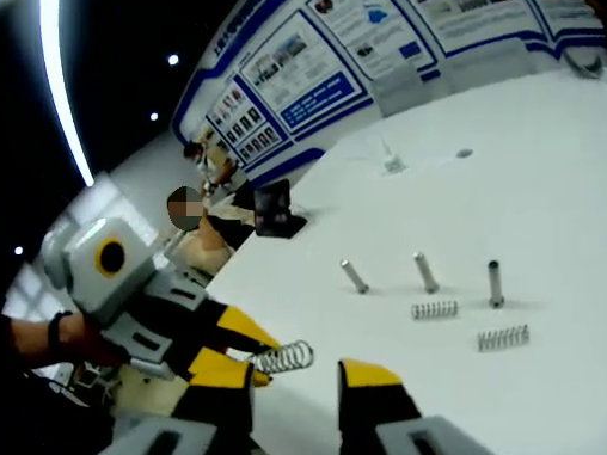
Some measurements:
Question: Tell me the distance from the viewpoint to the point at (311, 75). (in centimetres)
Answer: 219.3

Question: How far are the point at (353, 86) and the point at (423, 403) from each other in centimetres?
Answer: 244.5

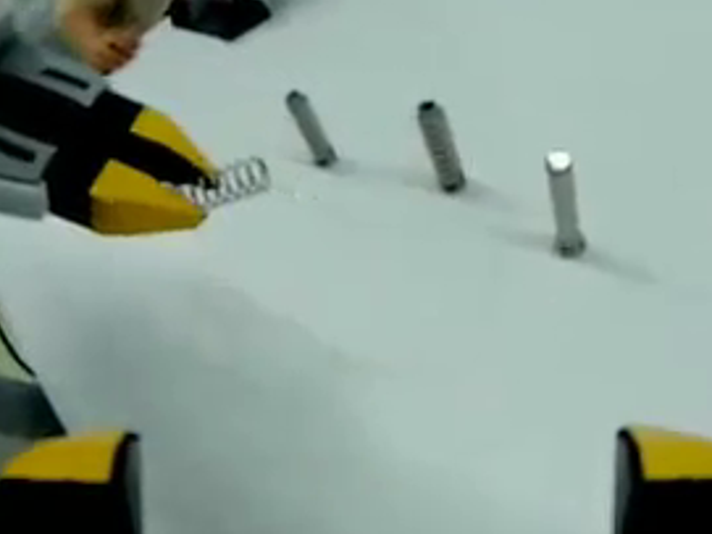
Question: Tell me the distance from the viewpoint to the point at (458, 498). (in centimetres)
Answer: 20.6

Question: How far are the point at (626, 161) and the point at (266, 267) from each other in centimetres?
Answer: 21.9

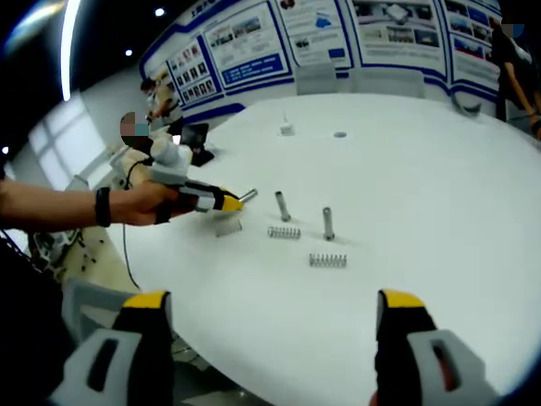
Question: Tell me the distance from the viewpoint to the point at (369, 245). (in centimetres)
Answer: 24.8

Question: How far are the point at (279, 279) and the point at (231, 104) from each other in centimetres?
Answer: 303.1

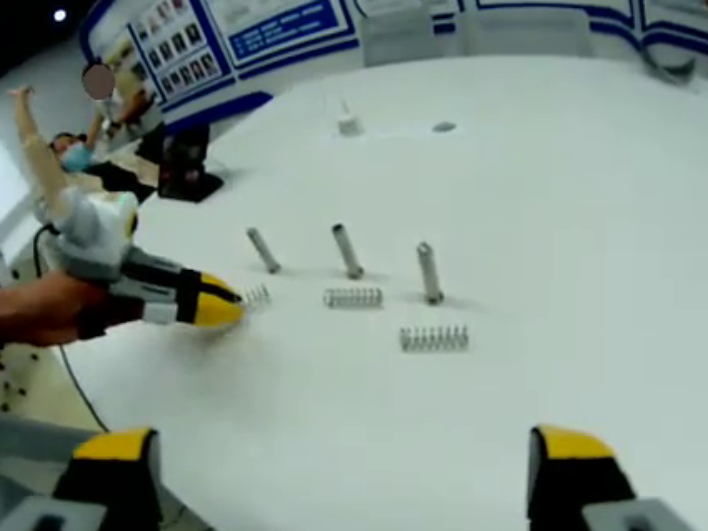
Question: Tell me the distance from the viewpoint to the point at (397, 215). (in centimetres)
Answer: 39.0

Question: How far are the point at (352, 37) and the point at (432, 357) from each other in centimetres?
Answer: 238.9

